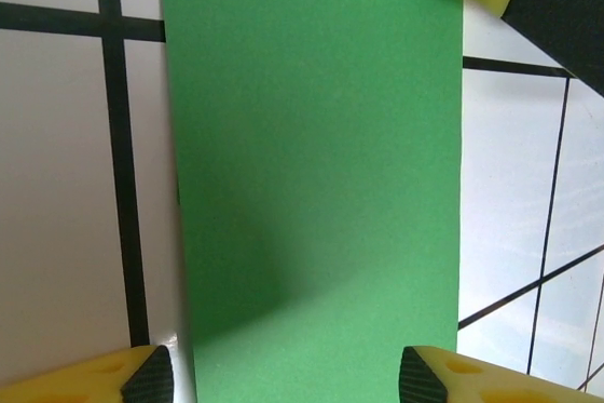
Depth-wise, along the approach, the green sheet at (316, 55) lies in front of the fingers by 1.6 in.
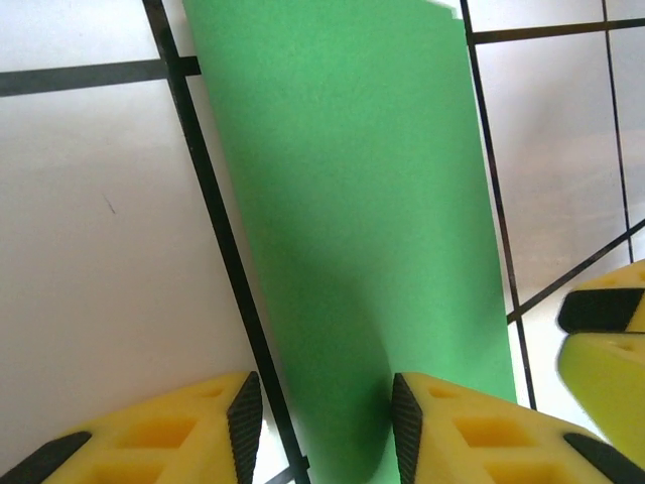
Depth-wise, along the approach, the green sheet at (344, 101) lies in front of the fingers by 1.5 in.
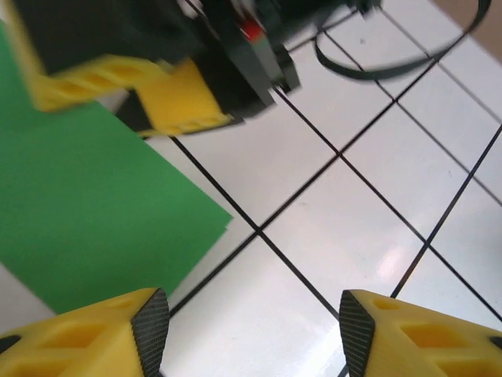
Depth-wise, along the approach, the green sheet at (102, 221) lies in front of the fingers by 2.6 in.
